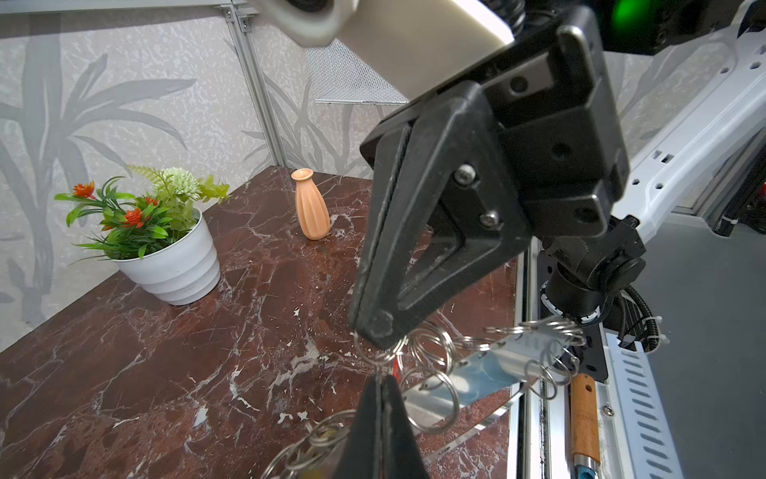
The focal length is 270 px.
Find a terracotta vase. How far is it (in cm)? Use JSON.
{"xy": [309, 202], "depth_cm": 49.6}
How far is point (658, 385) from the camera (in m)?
0.304
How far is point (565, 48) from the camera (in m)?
0.077
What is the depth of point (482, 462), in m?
0.268
